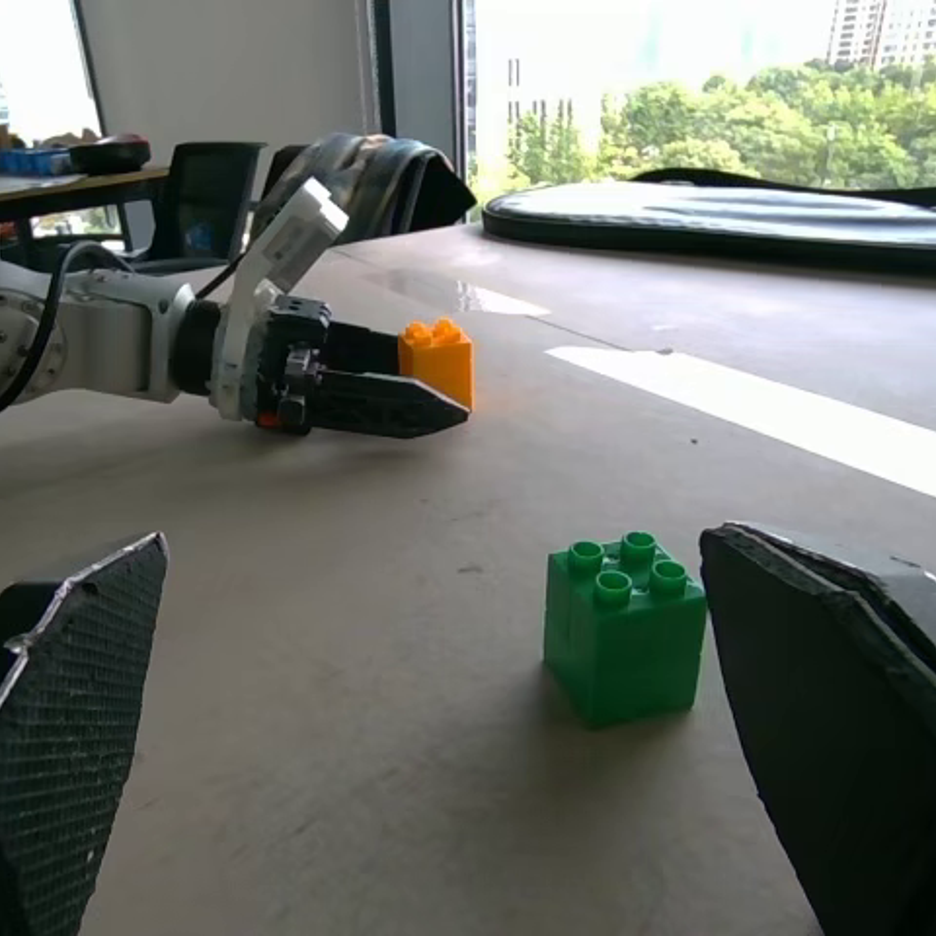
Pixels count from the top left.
Tell me how wide the yellow cube seen at <437, 363> is. Reply in plain English.
Answer:
My estimate is 36 mm.
Quick one: depth of the green cube seen at <626, 630>? Reply in plain English.
Answer:
I'd estimate 192 mm.
What is the depth value of the yellow cube seen at <437, 363>? Reply in plain English.
Answer:
Estimated at 373 mm.
